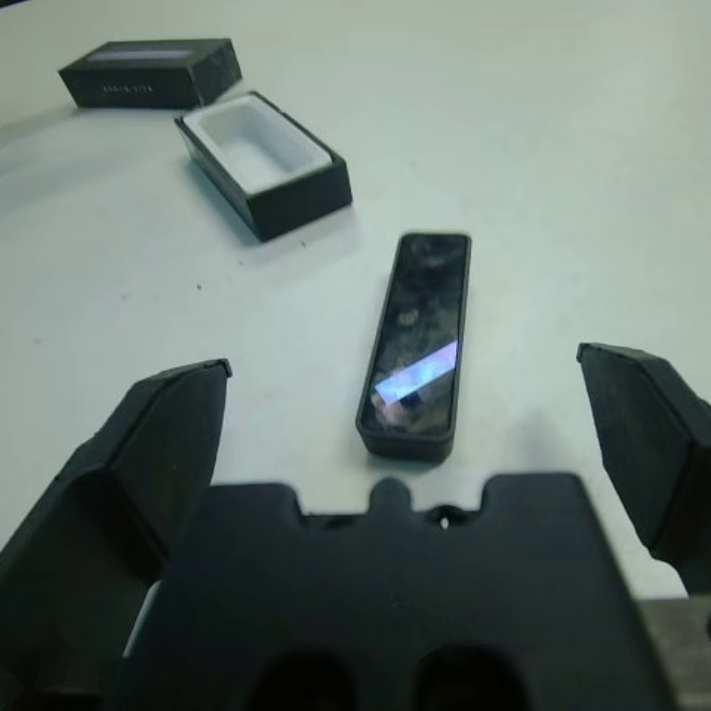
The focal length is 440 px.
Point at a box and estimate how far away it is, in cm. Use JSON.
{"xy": [154, 73], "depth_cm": 28.5}
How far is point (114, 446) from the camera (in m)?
0.074
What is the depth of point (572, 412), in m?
0.138
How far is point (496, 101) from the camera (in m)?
0.267
